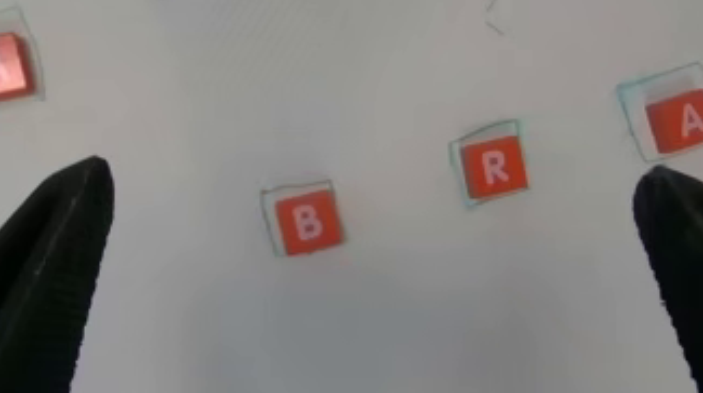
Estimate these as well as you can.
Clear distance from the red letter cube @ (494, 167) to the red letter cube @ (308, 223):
7.5 cm
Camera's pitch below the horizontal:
79 degrees
